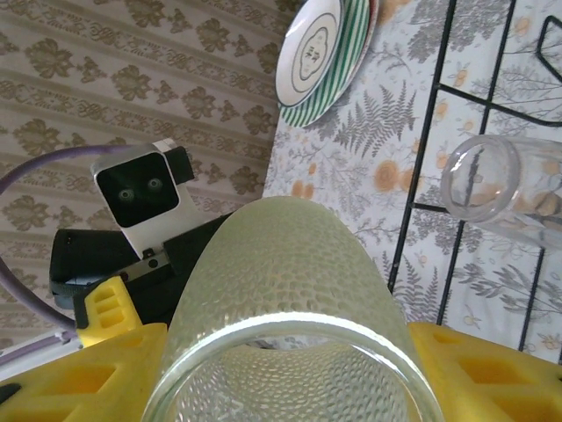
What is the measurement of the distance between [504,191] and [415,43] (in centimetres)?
28.9

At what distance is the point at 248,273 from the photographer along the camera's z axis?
0.254 feet

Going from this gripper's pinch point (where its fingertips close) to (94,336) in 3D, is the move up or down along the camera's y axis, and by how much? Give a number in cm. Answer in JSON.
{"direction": "down", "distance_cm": 2.2}

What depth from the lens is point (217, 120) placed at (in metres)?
0.751

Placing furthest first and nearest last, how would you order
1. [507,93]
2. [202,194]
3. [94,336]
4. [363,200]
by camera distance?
[202,194]
[363,200]
[507,93]
[94,336]

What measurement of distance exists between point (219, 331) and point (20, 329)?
814 millimetres

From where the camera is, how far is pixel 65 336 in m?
0.339

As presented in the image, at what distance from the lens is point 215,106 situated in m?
0.744

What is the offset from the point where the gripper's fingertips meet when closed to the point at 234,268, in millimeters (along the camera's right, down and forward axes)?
(-13, -22, -11)

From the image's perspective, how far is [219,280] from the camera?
3.12 inches

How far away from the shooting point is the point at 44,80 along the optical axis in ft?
1.985

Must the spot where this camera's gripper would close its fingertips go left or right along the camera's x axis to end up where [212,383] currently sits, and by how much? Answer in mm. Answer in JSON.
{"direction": "left", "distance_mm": 23}

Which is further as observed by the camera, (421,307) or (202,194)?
(202,194)

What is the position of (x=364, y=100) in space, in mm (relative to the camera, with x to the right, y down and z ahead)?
(115, -155, 483)

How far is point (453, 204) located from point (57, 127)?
0.681 m

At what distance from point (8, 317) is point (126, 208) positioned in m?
0.654

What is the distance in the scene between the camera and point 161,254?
0.226m

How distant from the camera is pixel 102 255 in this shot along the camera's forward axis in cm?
27.0

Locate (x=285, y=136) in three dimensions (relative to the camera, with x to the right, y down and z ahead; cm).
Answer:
(0.4, -14.8, 68.6)

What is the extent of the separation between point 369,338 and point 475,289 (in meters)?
0.292

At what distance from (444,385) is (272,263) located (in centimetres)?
4.4

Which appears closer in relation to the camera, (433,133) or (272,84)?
(433,133)

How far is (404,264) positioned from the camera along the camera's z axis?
0.379m

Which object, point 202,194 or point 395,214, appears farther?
point 202,194

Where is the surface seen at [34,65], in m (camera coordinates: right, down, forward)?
(-0.437, -0.255, 0.596)

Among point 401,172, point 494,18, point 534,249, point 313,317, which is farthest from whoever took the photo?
point 401,172

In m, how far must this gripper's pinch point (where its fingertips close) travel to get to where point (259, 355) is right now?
0.024
